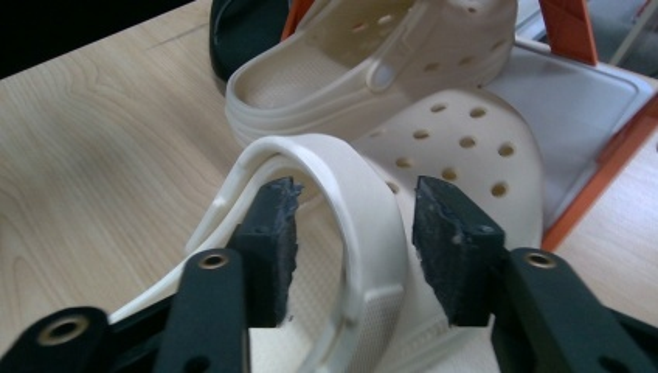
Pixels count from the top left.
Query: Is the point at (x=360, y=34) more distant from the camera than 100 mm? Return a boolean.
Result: True
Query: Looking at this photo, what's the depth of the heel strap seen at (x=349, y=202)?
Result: 97 mm
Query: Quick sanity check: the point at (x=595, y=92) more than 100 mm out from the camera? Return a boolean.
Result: True
